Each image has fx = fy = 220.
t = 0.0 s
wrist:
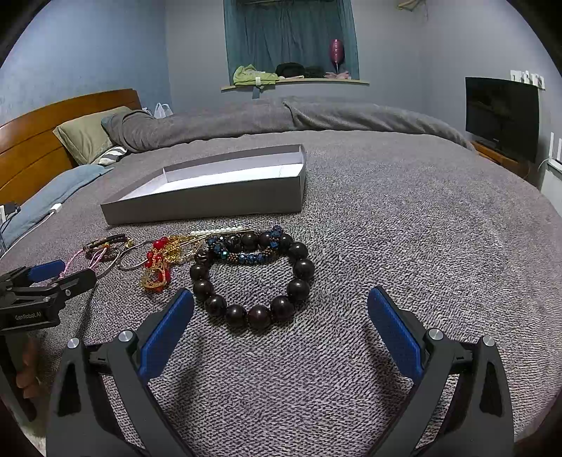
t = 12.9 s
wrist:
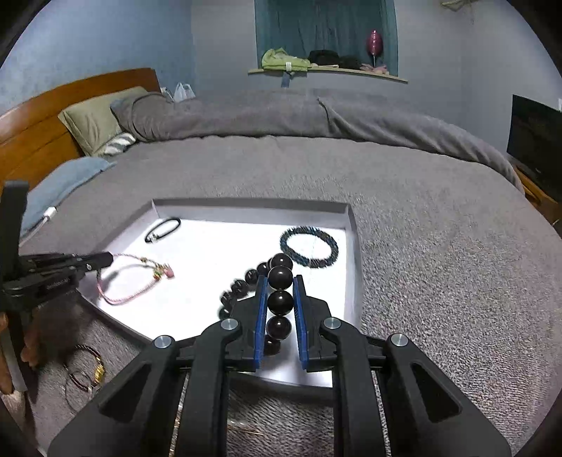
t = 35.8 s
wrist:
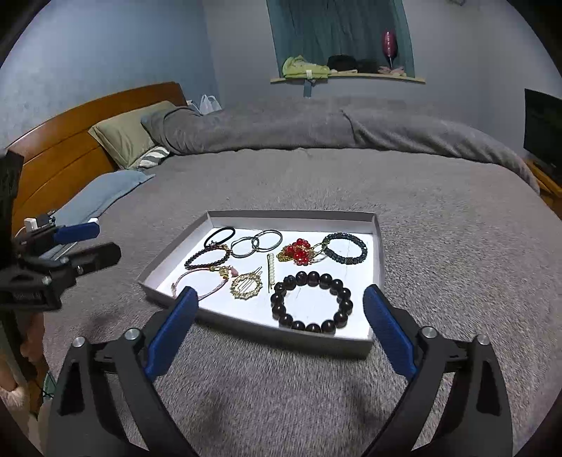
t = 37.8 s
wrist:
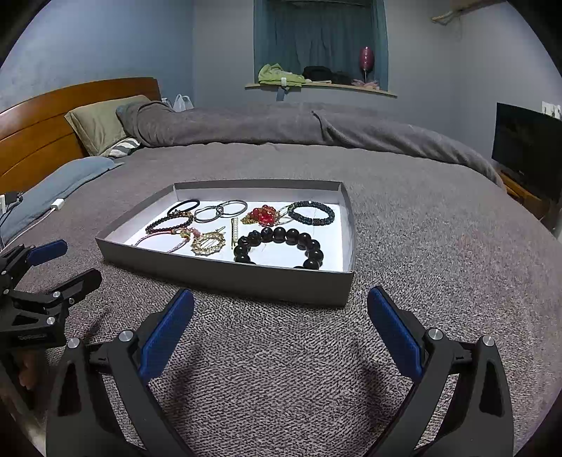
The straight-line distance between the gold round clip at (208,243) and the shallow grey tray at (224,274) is 0.094 meters.
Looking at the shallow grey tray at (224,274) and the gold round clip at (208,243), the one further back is the gold round clip.
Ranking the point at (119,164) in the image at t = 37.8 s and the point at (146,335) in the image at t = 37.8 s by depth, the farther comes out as the point at (119,164) in the image at t = 37.8 s.
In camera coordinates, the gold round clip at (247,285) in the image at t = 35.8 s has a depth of 0.261 meters.
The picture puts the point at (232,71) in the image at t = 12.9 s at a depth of 1.799 meters.
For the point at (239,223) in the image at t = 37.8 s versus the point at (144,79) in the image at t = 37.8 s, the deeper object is the point at (144,79) in the image at t = 37.8 s.
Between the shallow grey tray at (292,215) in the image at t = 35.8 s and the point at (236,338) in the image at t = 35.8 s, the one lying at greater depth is the shallow grey tray at (292,215) in the image at t = 35.8 s.
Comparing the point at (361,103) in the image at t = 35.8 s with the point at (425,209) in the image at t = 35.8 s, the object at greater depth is the point at (361,103) in the image at t = 35.8 s.
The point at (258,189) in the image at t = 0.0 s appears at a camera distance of 0.203 meters.
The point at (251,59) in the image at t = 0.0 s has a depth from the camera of 2.083 meters.
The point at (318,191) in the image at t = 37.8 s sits 0.308 meters from the camera.
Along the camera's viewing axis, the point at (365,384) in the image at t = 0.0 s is 0.087 meters out.
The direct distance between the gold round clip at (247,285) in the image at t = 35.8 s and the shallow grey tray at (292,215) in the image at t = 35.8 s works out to 0.129 meters.
